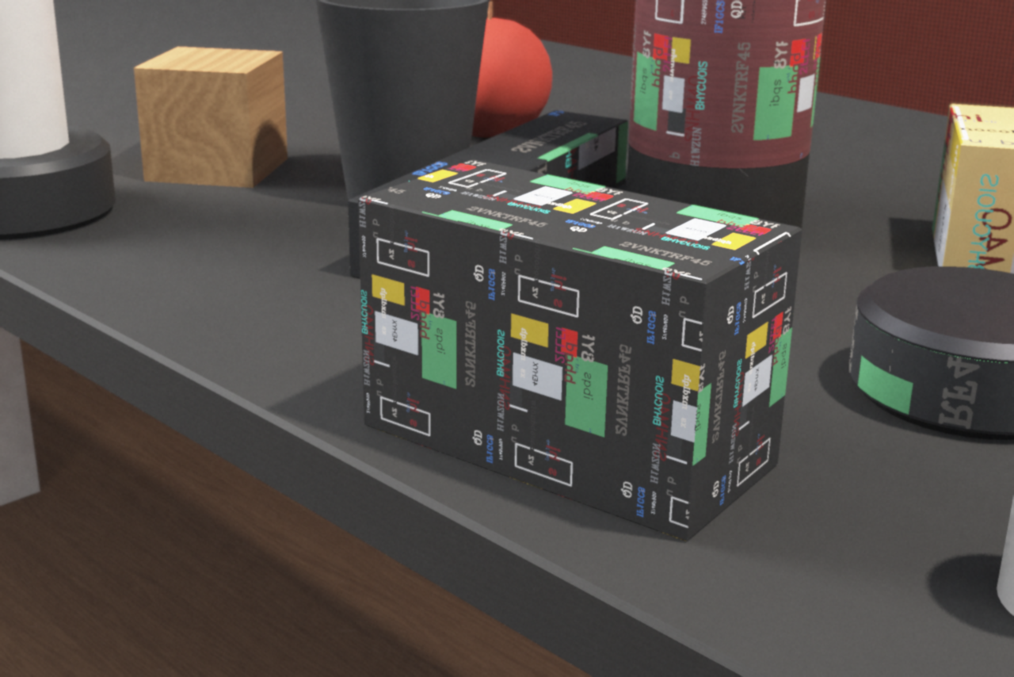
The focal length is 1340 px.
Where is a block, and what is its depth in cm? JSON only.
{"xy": [211, 116], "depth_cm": 70.7}
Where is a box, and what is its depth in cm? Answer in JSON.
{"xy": [579, 337], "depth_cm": 39.0}
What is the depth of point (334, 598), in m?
1.94
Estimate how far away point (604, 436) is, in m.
0.40
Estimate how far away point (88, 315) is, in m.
0.55
